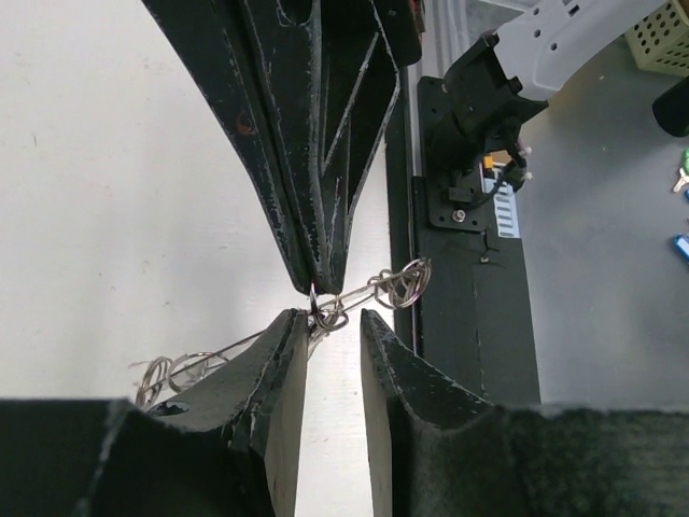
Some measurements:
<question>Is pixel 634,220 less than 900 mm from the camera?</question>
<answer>Yes.</answer>
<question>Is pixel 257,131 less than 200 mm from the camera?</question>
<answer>Yes.</answer>
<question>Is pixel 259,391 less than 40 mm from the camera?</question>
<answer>No.</answer>
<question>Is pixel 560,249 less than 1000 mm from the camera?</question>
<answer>Yes.</answer>
